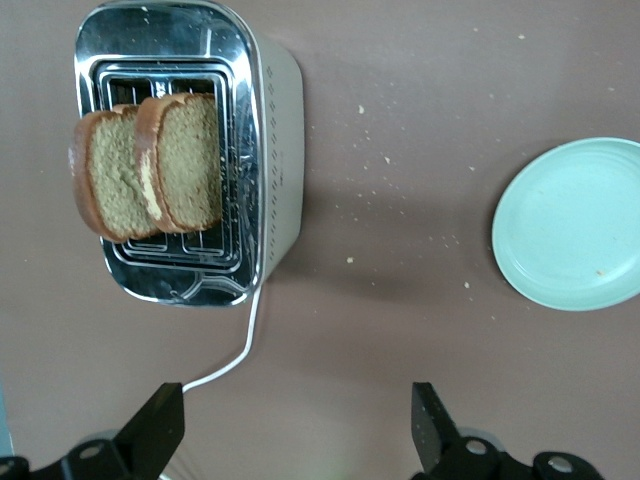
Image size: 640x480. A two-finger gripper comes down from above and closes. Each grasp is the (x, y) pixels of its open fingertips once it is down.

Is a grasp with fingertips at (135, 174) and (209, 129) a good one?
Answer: Yes

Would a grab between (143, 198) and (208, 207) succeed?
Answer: Yes

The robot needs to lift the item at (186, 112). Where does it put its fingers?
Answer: [[141, 221], [214, 193]]

